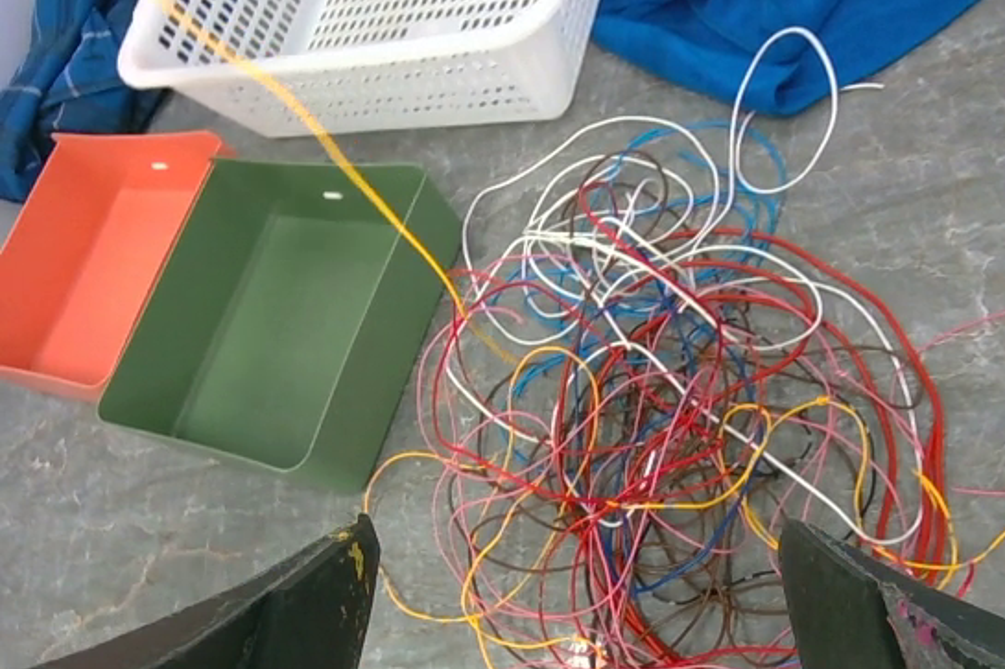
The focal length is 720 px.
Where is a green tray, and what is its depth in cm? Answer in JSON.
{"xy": [277, 341], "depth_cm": 50.8}
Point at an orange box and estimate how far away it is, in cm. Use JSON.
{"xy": [100, 222], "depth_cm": 61.2}
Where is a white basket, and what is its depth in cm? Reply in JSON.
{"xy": [371, 61], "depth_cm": 41.5}
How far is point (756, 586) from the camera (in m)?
0.352
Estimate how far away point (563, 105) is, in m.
0.475
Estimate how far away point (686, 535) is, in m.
0.371
